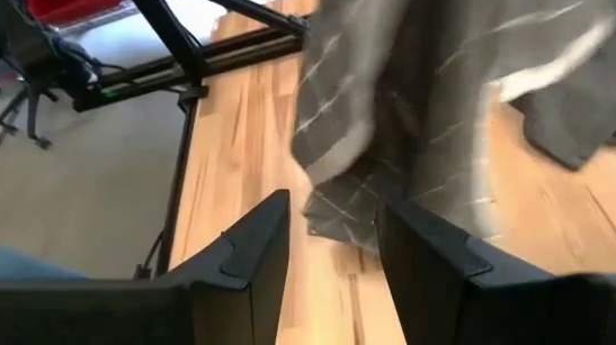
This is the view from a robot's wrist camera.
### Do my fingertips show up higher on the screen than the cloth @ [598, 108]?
No.

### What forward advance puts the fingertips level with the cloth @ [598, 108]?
0.296 meters.

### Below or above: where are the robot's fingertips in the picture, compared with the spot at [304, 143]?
Below.

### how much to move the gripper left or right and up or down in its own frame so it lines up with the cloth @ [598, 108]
Right: 0.320 meters, then down: 0.050 meters.

